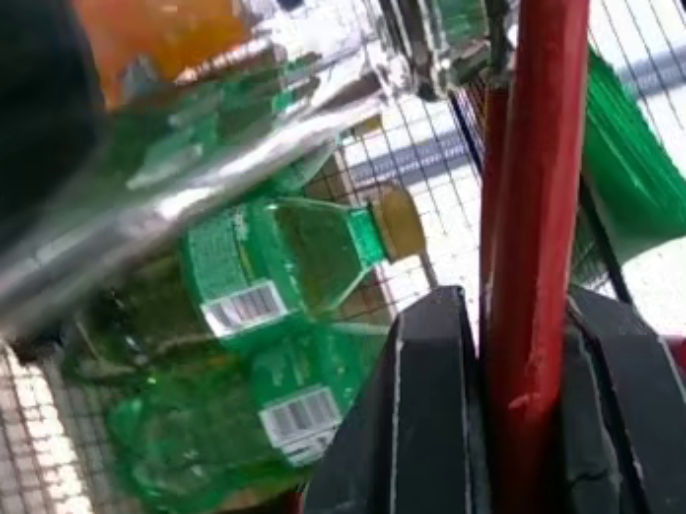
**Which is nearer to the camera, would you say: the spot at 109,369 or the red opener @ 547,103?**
The red opener @ 547,103

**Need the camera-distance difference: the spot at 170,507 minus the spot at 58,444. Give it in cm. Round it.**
Roughly 6 centimeters

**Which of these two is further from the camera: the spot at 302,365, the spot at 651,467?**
The spot at 302,365

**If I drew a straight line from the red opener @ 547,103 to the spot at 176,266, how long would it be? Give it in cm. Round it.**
Roughly 30 centimeters

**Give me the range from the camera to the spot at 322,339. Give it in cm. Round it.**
Roughly 35 centimeters

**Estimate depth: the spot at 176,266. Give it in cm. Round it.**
Roughly 35 centimeters

